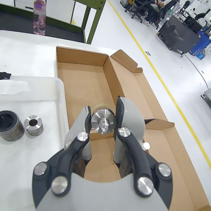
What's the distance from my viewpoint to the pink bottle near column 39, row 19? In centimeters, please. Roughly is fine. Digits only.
70
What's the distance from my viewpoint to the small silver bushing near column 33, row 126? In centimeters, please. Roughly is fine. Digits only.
29
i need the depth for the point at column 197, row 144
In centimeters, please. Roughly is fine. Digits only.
152
